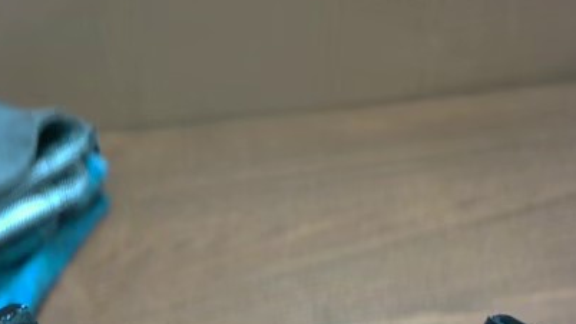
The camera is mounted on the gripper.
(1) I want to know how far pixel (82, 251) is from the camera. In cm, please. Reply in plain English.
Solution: From the viewpoint of this photo, pixel (82, 251) is 38.7 centimetres away.
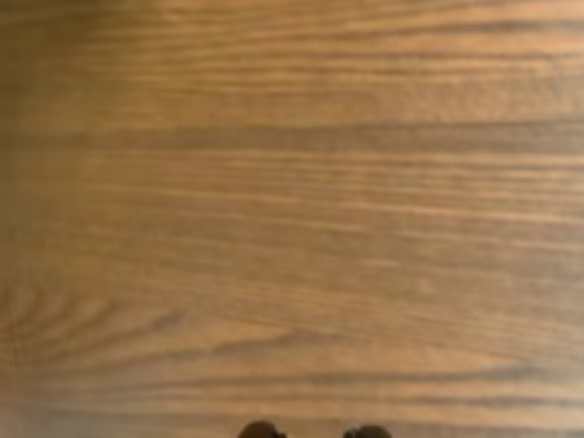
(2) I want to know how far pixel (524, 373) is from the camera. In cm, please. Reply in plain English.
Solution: From the viewpoint of this photo, pixel (524, 373) is 29.3 centimetres away.
